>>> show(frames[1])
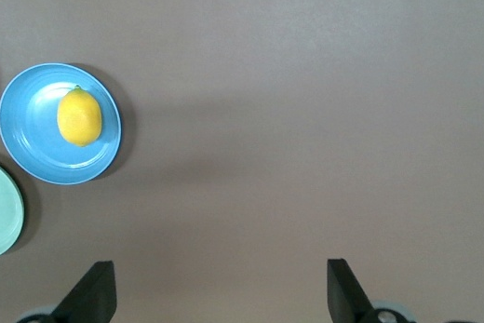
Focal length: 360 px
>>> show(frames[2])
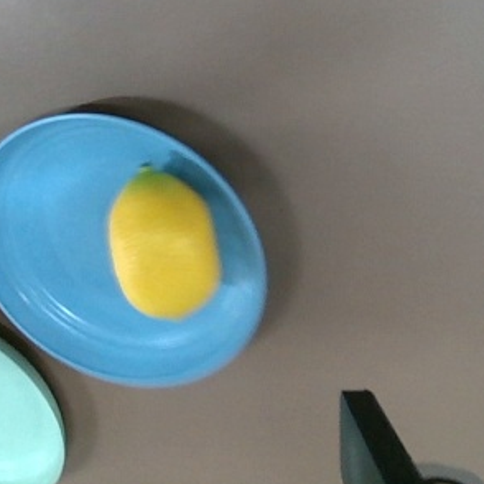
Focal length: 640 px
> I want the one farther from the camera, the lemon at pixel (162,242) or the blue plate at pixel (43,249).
the blue plate
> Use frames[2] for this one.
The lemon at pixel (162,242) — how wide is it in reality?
5.8 centimetres
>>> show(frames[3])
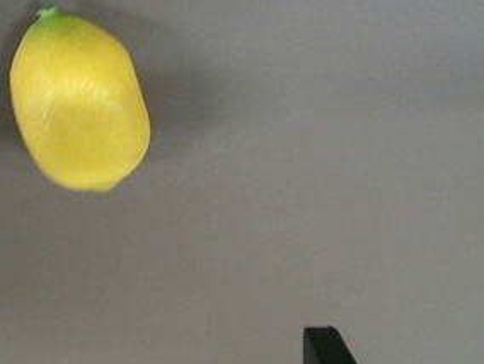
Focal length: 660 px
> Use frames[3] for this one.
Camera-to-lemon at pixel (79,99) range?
29.5 centimetres
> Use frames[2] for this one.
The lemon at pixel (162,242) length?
8.7 centimetres
